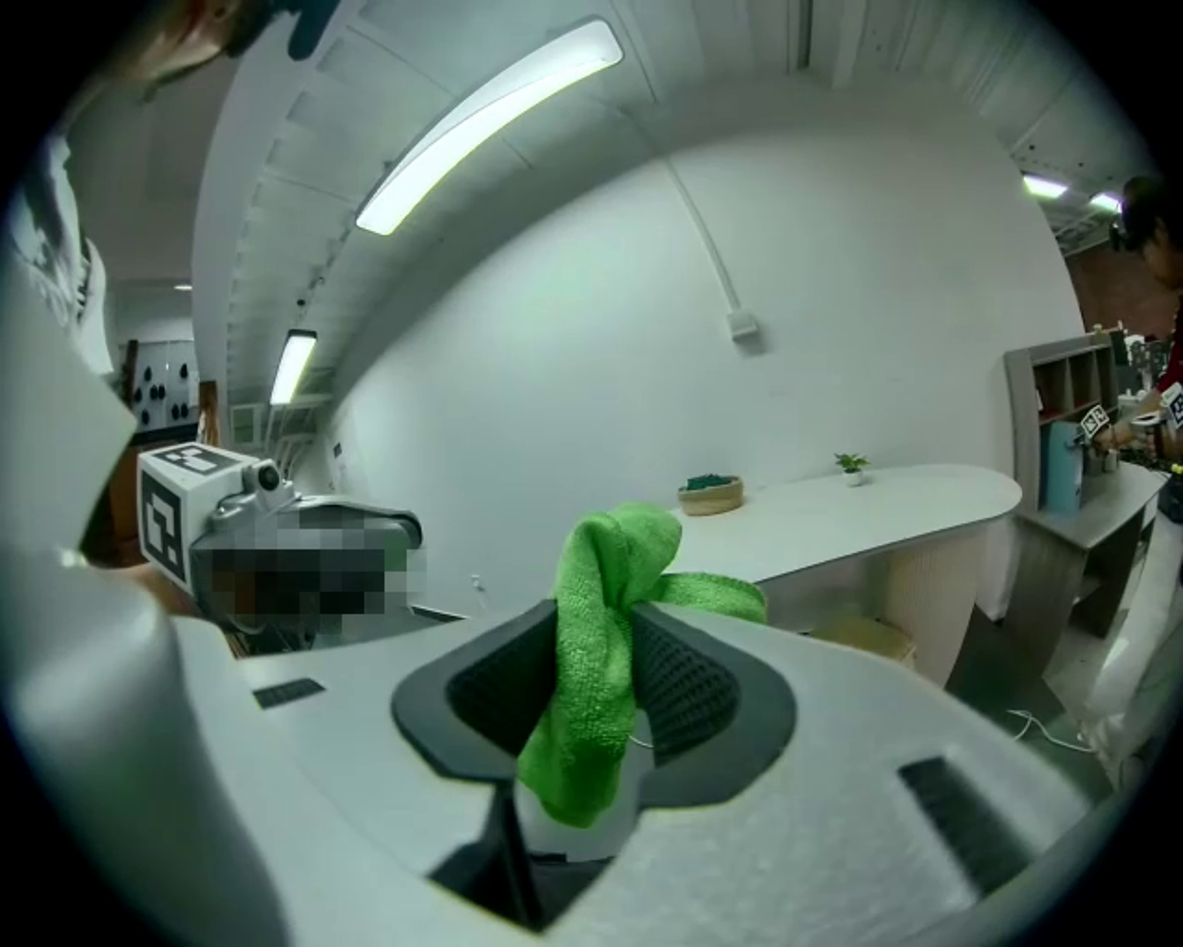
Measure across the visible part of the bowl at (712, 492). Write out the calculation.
Real size ≈ 20.6 cm
Opposite edges: (680, 505), (742, 492)
Apparent size = √((742 − 680)² + (505 − 492)²) = 63 px
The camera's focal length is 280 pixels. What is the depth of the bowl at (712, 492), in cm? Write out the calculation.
Distance = focal length × real size ÷ apparent size = 280 × 20.6 ÷ 63 = 91.6 cm
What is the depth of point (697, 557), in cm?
62.5
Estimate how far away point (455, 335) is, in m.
1.426
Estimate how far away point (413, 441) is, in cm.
176.1
